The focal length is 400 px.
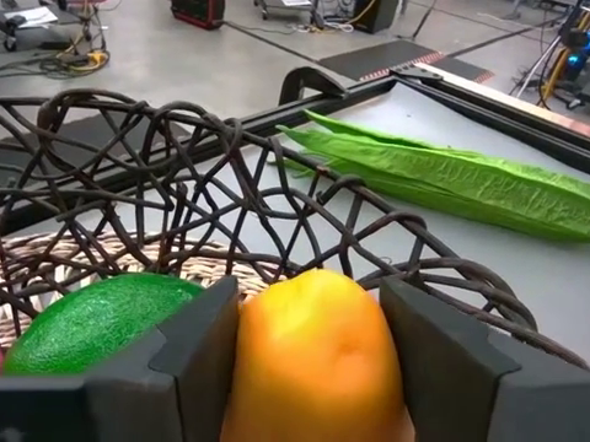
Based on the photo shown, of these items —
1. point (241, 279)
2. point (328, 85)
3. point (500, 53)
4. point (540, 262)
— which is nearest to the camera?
point (241, 279)

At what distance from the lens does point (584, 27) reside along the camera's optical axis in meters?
0.901

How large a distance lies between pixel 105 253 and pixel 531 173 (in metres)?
0.322

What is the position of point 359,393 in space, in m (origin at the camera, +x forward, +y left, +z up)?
(0.080, -0.013, -0.035)

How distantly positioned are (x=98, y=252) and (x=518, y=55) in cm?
454.5

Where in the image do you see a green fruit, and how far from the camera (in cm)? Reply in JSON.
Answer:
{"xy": [105, 322], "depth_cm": 12.8}

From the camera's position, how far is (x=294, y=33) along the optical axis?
3551 mm

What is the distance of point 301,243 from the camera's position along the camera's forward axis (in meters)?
0.292

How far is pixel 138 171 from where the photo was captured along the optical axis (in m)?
0.177

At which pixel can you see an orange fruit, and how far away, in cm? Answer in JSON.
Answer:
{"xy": [315, 356], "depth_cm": 8.1}

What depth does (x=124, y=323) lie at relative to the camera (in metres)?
0.130

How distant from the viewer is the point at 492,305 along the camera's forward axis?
0.400 ft

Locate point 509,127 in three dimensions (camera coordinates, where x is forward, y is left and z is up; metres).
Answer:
(0.500, -0.262, 0.115)

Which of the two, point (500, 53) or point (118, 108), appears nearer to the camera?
point (118, 108)

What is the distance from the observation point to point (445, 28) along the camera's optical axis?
4.284 m

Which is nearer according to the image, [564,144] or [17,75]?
[564,144]

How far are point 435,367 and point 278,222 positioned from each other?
23.3 cm

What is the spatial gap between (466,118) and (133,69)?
8.145 feet

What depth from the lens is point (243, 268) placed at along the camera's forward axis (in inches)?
10.03
